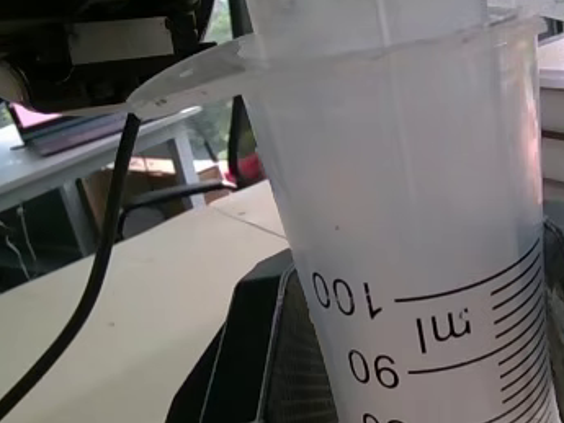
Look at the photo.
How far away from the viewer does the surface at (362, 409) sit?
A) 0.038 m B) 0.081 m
B
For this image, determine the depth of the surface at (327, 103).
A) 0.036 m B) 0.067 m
B
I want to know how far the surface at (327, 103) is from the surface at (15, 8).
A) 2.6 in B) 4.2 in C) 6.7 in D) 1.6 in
A
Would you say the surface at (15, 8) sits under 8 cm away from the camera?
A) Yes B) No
B
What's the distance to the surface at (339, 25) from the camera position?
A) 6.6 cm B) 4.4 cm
A
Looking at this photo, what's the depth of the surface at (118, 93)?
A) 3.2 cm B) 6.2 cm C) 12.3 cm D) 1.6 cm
C
